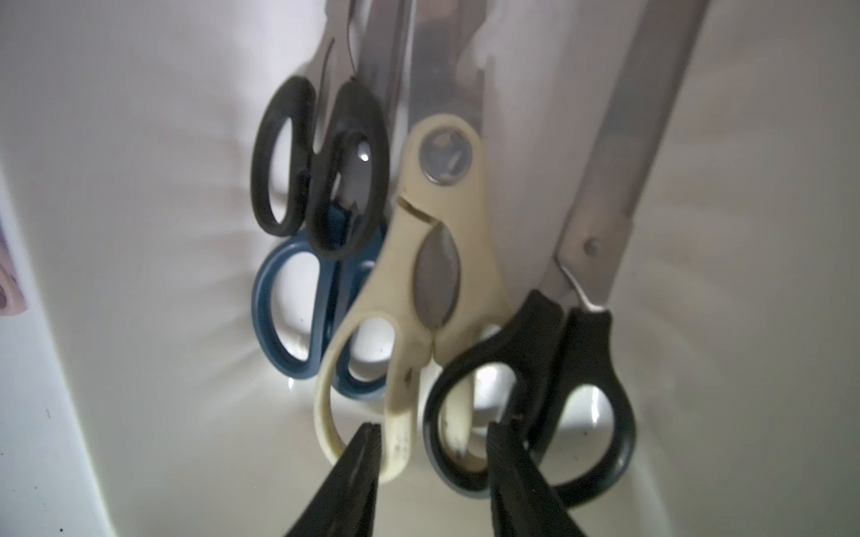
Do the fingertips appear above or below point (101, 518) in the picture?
above
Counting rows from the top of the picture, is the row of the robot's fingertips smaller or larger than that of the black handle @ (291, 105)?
larger
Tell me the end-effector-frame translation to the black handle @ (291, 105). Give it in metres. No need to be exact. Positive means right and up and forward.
[-0.05, 0.09, 0.05]
